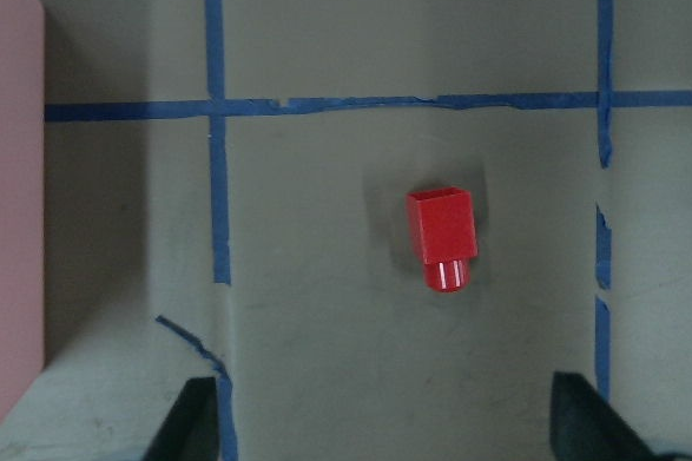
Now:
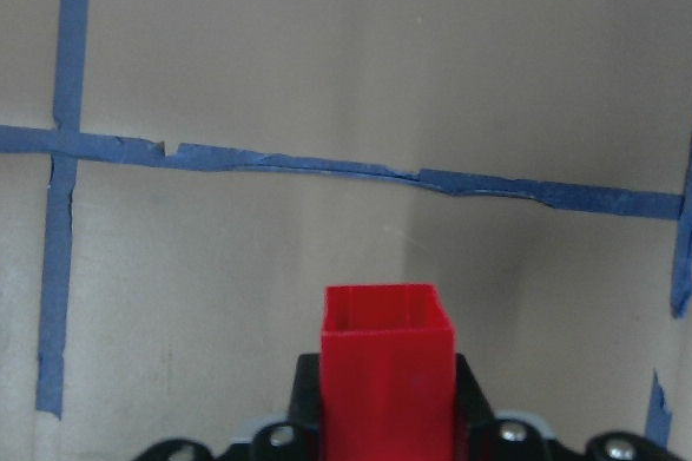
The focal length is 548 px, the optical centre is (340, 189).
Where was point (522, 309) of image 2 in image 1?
[511, 175]
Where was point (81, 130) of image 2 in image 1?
[226, 97]
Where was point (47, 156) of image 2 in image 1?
[207, 117]
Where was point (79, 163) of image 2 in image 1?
[227, 119]
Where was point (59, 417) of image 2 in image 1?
[230, 285]
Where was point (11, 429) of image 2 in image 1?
[200, 298]
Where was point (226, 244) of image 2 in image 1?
[324, 158]
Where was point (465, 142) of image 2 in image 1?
[462, 75]
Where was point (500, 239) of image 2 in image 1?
[491, 133]
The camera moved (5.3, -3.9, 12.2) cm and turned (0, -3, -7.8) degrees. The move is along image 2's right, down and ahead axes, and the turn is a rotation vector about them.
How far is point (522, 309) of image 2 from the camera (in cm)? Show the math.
Same point in image 1: (511, 175)
Lens distortion: small
With the camera's turn undone = (511, 175) rotated by (0, 3, 7.8) degrees = (543, 200)
Disparity in y = 200 − 309 = -109 px
Pixels from centre = 200 − 189 = 11 px
Depth = (focal length × move down − pixels from centre × move ahead) / disparity = (548 × (-3.9) − 11 × 12.2) / (-109) = (-2137.2 − 134.2) / (-109) = -2271.4 / (-109) = 20.8 cm
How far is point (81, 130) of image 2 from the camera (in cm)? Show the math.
Same point in image 1: (226, 97)
Lens distortion: small
With the camera's turn undone = (226, 97) rotated by (0, 3, 7.8) degrees = (269, 85)
Disparity in x = 269 − 81 = 188 px
Pixels from centre = 269 − 340 = -71 px
Depth = (focal length × move right − pixels from centre × move ahead) / disparity = (548 × 5.3 − (-71) × 12.2) / 188 = (2904.4 − (-866.2)) / 188 = 3770.6 / 188 = 20.1 cm
